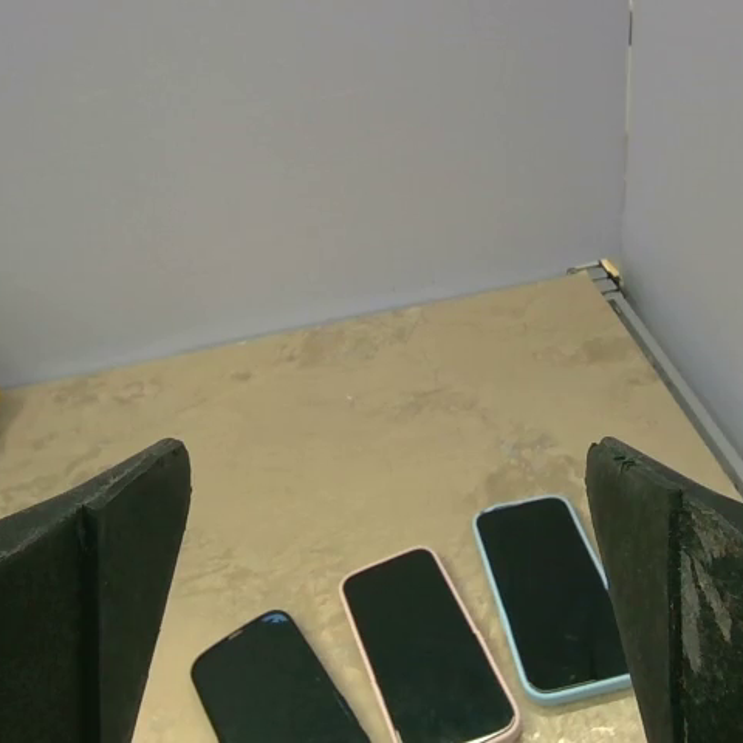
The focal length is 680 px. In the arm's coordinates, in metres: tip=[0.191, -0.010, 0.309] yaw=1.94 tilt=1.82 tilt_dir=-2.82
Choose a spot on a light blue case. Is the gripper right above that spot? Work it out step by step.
Light blue case: at (550, 593)
Spot straight below the gripper: below the image
Gap right in the image ≈ 0.054 m
Gap up in the image ≈ 0.160 m
Image right, in the arm's axes = (cos(yaw), sin(yaw)) = (cos(1.94), sin(1.94)) = (-0.361, 0.933)
Image up, in the arm's axes = (-sin(yaw), cos(yaw)) = (-0.933, -0.361)
Move = gap right × image right + gap up × image up = 0.054 × (-0.361, 0.933) + 0.160 × (-0.933, -0.361) = (-0.169, -0.007) m
New position = tip + move = (0.191, -0.010) + (-0.169, -0.007) = (0.022, -0.017) m
Distance to move = √((-0.169)² + (-0.007)²) = 0.169 m
Lined up (within 0.02 m)? 0.169 ≥ 0.02, so no
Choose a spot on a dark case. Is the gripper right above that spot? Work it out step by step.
Dark case: at (276, 681)
Spot straight below the gripper: below the image
Gap right in the image ≈ -0.127 m
Gap up in the image ≈ 0.117 m
Image right, in the arm's axes = (cos(yaw), sin(yaw)) = (cos(1.94), sin(1.94)) = (-0.361, 0.933)
Image up, in the arm's axes = (-sin(yaw), cos(yaw)) = (-0.933, -0.361)
Move = gap right × image right + gap up × image up = -0.127 × (-0.361, 0.933) + 0.117 × (-0.933, -0.361) = (-0.063, -0.161) m
New position = tip + move = (0.191, -0.010) + (-0.063, -0.161) = (0.128, -0.171) m
Distance to move = √((-0.063)² + (-0.161)²) = 0.173 m
Lined up (within 0.02 m)? 0.173 ≥ 0.02, so no
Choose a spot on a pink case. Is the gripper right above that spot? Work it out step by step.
Pink case: at (426, 646)
Spot straight below the gripper: below the image
Gap right in the image ≈ -0.030 m
Gap up in the image ≈ 0.132 m
Image right, in the arm's axes = (cos(yaw), sin(yaw)) = (cos(1.94), sin(1.94)) = (-0.361, 0.933)
Image up, in the arm's axes = (-sin(yaw), cos(yaw)) = (-0.933, -0.361)
Move = gap right × image right + gap up × image up = -0.030 × (-0.361, 0.933) + 0.132 × (-0.933, -0.361) = (-0.112, -0.076) m
New position = tip + move = (0.191, -0.010) + (-0.112, -0.076) = (0.079, -0.086) m
Distance to move = √((-0.112)² + (-0.076)²) = 0.135 m
Lined up (within 0.02 m)? 0.135 ≥ 0.02, so no
